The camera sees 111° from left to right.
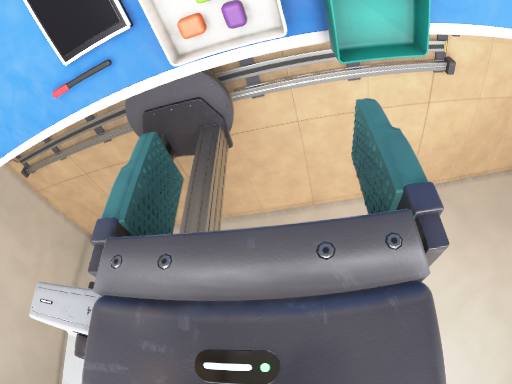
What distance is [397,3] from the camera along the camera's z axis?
8.99 inches

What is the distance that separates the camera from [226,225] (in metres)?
1.953

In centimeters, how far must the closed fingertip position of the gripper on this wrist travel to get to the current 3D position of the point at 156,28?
22.4

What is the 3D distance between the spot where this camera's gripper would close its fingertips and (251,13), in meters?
0.221

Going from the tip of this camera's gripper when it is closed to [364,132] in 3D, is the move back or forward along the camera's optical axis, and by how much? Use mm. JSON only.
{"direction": "back", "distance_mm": 28}

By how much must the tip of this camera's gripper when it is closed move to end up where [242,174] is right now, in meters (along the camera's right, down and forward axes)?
(-0.083, -0.081, 1.468)

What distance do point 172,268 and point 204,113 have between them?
0.934 m

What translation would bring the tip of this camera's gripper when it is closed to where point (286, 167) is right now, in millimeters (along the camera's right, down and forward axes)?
(178, -119, 1417)

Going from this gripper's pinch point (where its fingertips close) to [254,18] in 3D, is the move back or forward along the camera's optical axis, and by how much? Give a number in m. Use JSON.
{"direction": "forward", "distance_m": 0.132}

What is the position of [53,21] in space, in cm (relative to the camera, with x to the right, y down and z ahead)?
(-26.5, -22.3, 22.3)

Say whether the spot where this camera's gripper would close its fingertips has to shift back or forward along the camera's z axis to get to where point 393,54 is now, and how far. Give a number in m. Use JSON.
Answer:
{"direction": "forward", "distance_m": 0.130}

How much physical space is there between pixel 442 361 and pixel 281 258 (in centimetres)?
4.7

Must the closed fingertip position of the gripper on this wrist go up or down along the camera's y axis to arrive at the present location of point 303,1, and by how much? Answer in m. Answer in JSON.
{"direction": "up", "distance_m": 0.193}

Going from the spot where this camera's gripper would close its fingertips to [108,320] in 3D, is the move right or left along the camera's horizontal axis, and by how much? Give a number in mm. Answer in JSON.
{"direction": "left", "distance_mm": 42}

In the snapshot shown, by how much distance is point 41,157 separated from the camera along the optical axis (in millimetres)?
1421

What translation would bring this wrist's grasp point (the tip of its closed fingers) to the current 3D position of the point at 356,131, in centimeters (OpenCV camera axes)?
(4.5, -0.3, -1.5)

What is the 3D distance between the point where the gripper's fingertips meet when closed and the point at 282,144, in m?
1.299

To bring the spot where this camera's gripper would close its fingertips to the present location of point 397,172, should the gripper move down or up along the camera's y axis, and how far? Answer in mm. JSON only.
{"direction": "down", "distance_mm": 18}

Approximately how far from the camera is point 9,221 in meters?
1.434

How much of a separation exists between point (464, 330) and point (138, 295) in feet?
5.774
